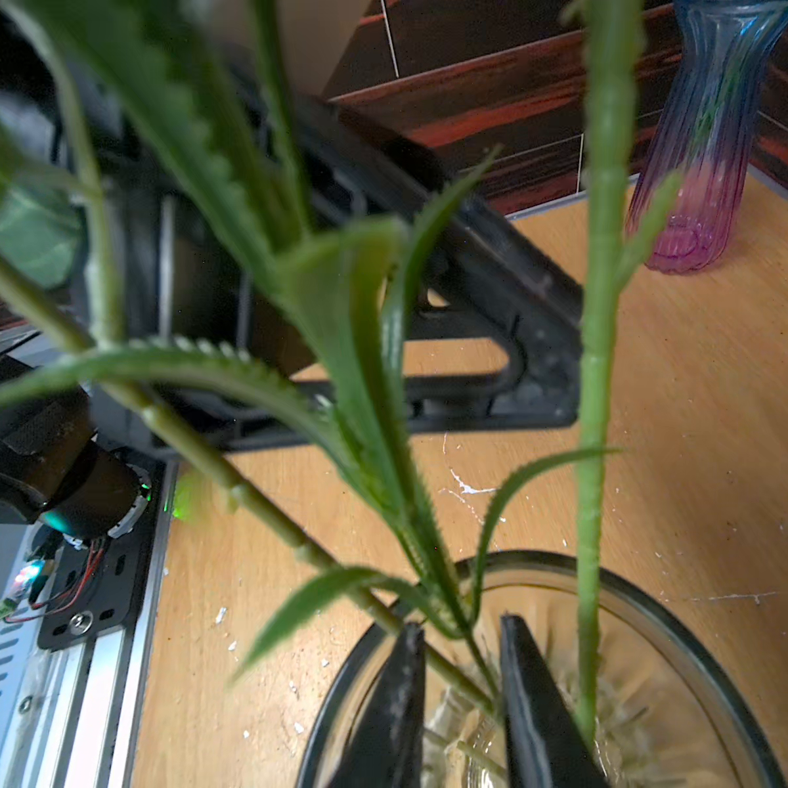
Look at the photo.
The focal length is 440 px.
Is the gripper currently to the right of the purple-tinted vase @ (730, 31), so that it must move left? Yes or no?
no
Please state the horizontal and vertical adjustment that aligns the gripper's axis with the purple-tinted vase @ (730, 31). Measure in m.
0.204 m to the right and 0.165 m up
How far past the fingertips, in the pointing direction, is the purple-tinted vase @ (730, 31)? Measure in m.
about 0.343 m
